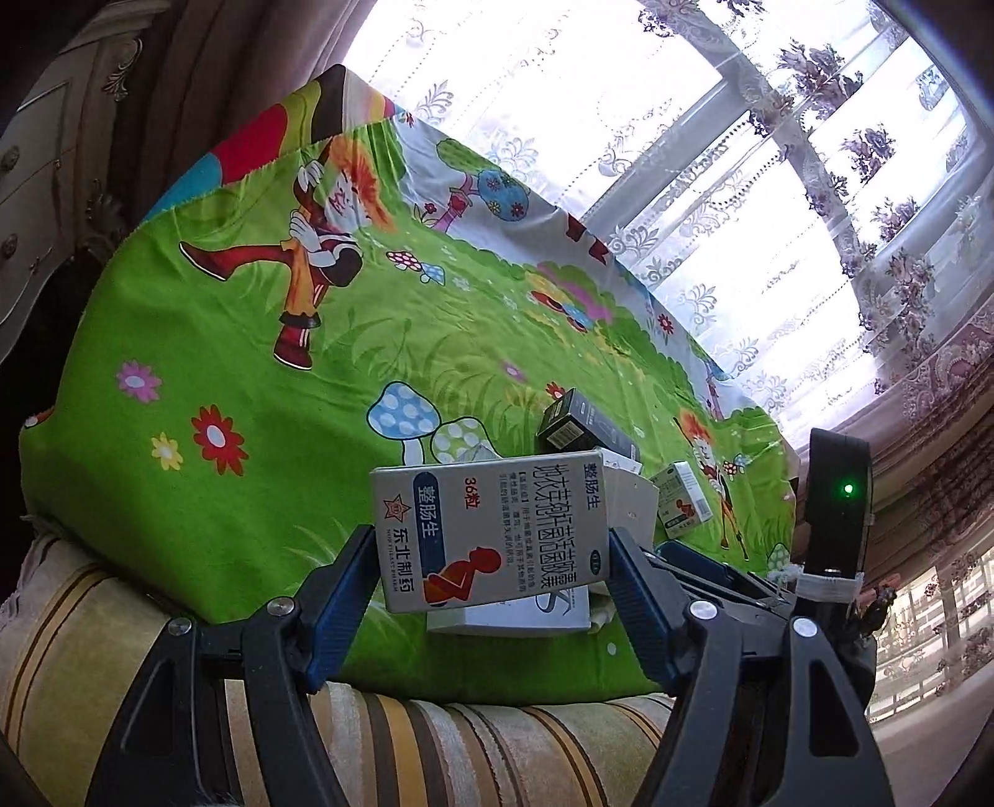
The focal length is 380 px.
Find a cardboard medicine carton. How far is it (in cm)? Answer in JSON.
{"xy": [491, 534], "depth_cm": 10.1}
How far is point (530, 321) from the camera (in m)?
0.414
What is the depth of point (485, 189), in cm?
48.3
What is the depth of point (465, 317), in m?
0.341
